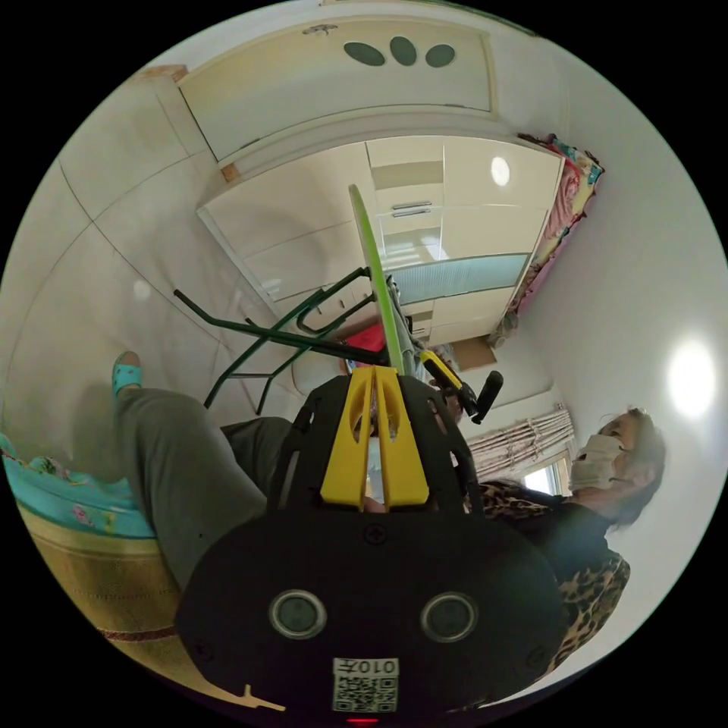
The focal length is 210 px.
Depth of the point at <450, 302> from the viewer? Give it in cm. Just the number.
220

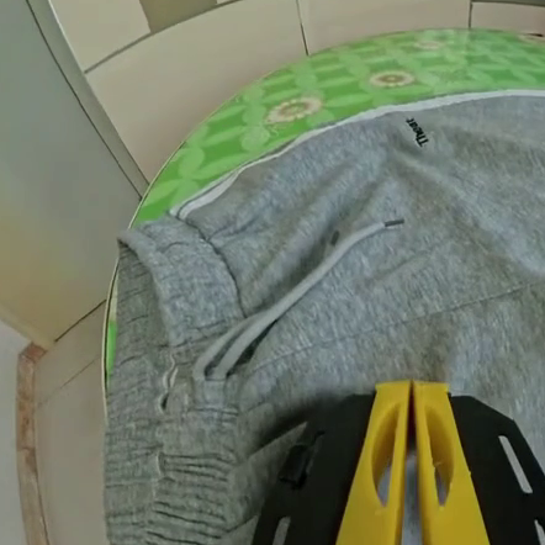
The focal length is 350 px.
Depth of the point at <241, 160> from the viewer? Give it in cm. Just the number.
44

